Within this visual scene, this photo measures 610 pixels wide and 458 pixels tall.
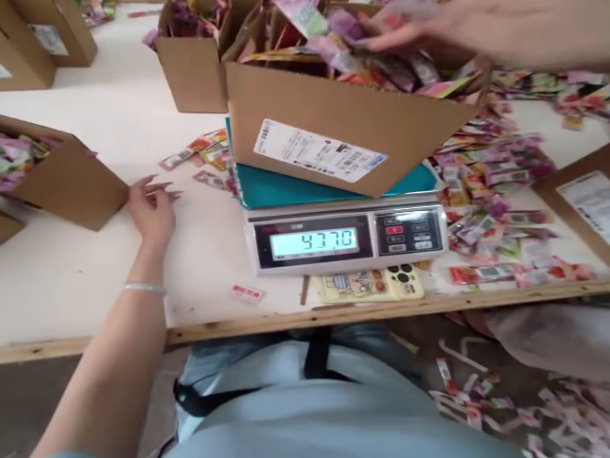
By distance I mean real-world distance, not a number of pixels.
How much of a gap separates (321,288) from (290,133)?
0.278 m

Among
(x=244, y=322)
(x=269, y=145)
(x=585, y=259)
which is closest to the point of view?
(x=269, y=145)

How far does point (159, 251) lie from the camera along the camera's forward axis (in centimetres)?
39.4

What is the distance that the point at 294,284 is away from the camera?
450mm

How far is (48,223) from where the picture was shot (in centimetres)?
41.6

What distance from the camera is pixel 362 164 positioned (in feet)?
1.064

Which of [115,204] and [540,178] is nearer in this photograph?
[115,204]

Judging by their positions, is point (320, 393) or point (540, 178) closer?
point (320, 393)

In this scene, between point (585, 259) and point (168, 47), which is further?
point (585, 259)

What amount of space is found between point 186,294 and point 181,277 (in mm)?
34

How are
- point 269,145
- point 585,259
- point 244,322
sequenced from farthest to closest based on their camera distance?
point 585,259
point 244,322
point 269,145

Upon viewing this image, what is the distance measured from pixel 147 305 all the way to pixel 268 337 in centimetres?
21.2

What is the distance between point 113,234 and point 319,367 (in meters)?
0.377

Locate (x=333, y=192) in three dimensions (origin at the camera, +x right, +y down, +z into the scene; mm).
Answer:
(36, -67, 421)

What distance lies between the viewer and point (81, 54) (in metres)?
0.545

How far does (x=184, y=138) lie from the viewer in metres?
0.581

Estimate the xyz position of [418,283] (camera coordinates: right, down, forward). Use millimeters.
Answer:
(153, 99, 475)

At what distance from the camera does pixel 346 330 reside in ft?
1.534

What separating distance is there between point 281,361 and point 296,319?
2.48 inches

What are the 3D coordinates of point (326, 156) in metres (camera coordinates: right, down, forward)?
(0.022, -0.103, 0.322)

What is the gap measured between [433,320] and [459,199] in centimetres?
90.2

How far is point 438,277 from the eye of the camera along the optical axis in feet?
1.649

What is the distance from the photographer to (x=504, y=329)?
105.6 cm
